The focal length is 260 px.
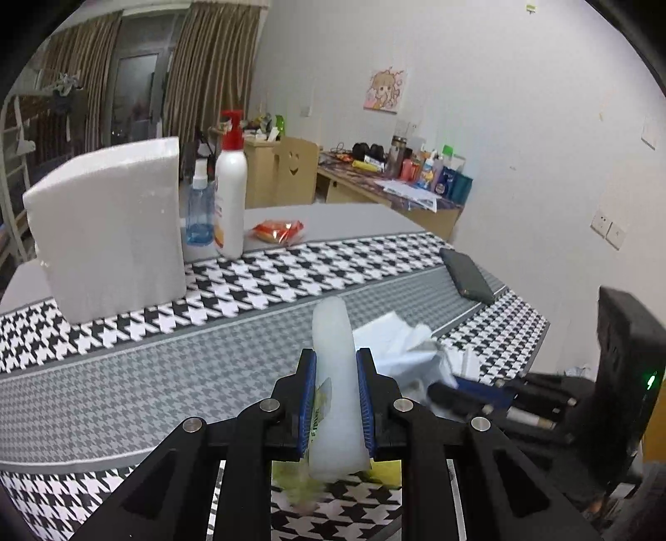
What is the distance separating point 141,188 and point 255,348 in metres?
0.180

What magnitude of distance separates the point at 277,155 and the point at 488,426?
149.7 centimetres

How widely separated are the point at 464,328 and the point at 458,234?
1.003 m

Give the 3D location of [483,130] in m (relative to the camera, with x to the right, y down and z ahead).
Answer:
(0.693, -0.741, 0.872)

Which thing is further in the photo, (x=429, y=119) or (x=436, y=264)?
(x=429, y=119)

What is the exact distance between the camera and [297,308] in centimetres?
28.3

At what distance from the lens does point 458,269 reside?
1.411 ft

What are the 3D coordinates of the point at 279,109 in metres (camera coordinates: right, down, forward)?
(-0.583, -1.894, 2.167)

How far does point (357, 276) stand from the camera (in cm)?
36.2

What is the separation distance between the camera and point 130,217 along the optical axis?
0.548 ft

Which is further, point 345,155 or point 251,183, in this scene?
point 251,183

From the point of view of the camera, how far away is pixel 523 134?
0.732 metres

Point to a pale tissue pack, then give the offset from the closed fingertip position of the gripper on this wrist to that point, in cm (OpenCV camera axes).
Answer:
(335,375), offset (0.1, 0.1, -2.7)

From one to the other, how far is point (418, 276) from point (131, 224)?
0.393 m

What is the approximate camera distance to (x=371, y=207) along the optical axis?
0.641 m

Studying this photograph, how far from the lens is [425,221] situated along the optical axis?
0.902m

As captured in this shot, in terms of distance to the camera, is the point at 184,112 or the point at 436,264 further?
the point at 184,112

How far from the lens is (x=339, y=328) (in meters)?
0.129
